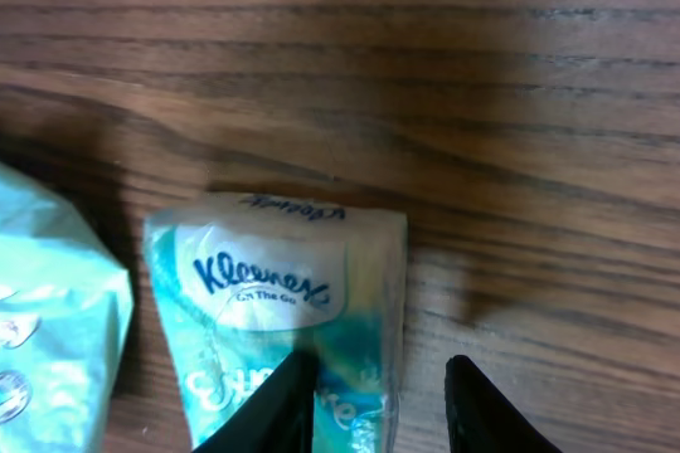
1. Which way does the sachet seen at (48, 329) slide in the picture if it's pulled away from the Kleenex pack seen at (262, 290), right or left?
Left.
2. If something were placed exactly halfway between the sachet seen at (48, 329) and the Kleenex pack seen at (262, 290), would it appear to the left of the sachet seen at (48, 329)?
No.
